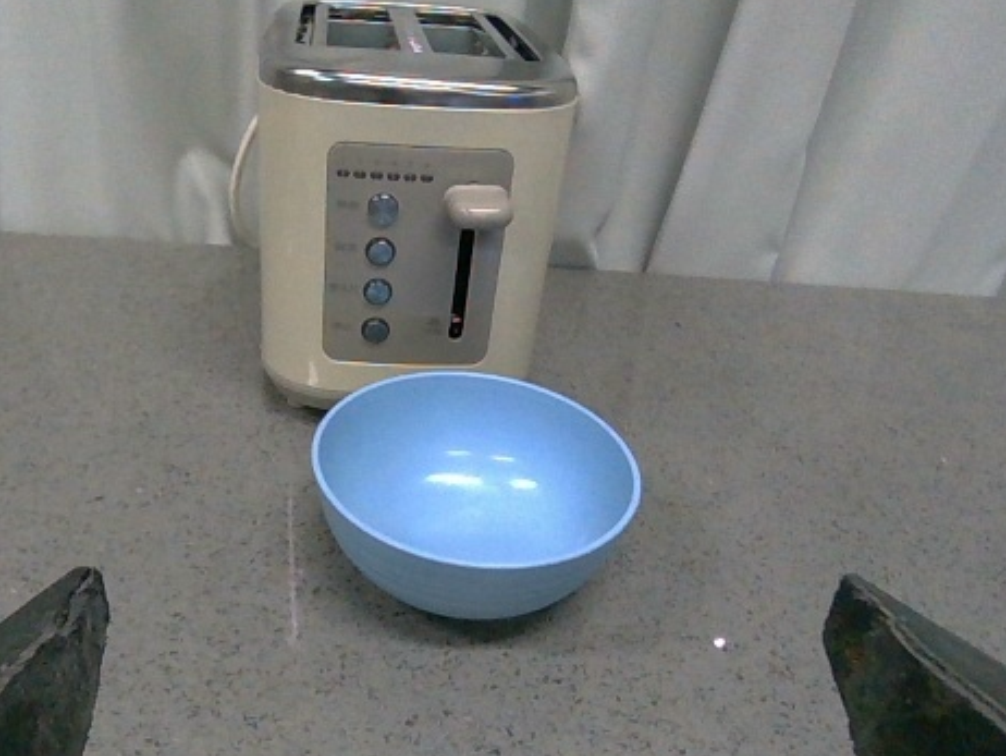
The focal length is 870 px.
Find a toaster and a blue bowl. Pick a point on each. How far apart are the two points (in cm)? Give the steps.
Toaster: at (414, 123), depth ~ 39.1 cm
Blue bowl: at (477, 493), depth ~ 42.3 cm
Offset in the image plane ~ 17.2 cm
Depth offset = 42.3 - 39.1 = 3.2 cm
Straight-line distance = sqrt(offset in the image plane**2 + depth offset**2) = sqrt(17.2**2 + 3.2**2) = 17.5 cm
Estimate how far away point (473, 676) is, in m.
0.339
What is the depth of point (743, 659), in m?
0.355
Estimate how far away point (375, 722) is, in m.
0.318
